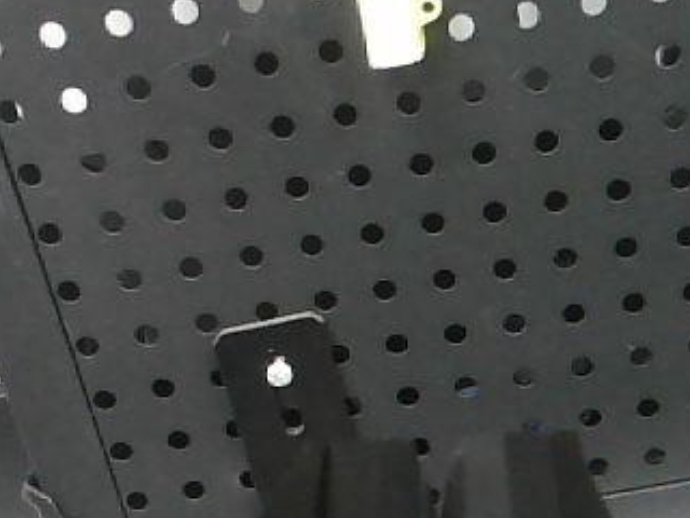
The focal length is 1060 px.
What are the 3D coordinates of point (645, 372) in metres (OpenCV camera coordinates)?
(0.084, 0.032, 0.292)

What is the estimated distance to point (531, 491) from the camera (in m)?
0.096

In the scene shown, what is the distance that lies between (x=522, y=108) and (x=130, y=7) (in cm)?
9.9

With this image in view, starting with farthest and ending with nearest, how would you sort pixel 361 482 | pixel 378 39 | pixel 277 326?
pixel 277 326, pixel 378 39, pixel 361 482

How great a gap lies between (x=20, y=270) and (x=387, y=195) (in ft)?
0.317

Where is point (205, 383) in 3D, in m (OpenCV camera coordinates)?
(-0.038, 0.034, 0.295)

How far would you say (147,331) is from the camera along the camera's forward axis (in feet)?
0.967

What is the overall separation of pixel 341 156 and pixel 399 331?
51 mm

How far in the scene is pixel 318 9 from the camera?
0.845ft

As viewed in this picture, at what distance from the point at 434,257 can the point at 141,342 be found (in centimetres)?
8.2

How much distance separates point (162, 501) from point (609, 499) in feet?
0.418

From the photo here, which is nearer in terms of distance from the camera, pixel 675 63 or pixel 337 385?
pixel 675 63

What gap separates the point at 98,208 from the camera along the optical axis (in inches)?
10.97

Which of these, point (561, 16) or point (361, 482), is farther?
point (561, 16)

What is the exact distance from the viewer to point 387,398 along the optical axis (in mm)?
296

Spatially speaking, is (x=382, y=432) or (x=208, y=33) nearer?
(x=208, y=33)

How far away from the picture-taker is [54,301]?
0.944 feet

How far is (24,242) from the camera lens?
28.2 centimetres

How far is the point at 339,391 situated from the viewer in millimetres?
291

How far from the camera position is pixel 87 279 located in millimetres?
286

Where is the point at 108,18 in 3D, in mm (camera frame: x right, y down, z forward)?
(-57, -58, 264)

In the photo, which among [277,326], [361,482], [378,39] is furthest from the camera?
[277,326]

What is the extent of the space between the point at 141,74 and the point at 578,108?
10.9 centimetres
